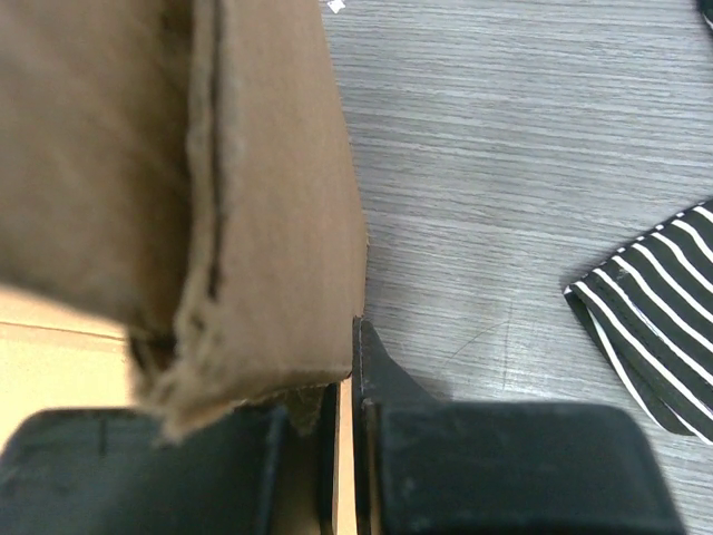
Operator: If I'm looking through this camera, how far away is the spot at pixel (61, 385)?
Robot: 8.5 inches.
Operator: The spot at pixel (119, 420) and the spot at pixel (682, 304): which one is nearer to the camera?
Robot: The spot at pixel (119, 420).
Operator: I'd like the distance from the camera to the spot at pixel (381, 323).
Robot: 8.1 inches.
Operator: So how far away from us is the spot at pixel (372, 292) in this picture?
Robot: 8.1 inches.
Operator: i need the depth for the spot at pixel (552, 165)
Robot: 7.6 inches.
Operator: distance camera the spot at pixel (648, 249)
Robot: 7.1 inches.
